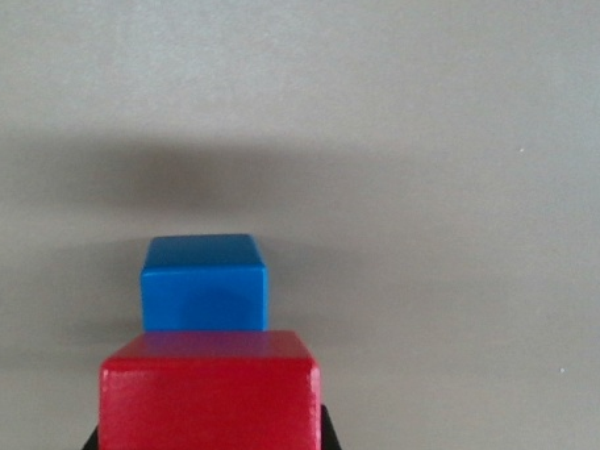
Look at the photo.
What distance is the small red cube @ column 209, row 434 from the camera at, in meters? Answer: About 0.12 meters.
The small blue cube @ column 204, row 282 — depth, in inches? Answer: About 8 inches.
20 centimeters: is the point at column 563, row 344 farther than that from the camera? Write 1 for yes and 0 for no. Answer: 1
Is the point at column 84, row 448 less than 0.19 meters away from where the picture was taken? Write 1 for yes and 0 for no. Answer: 1
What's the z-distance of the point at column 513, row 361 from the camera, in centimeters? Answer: About 29 centimeters.
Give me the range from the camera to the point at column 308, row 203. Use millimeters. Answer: About 247 millimeters.
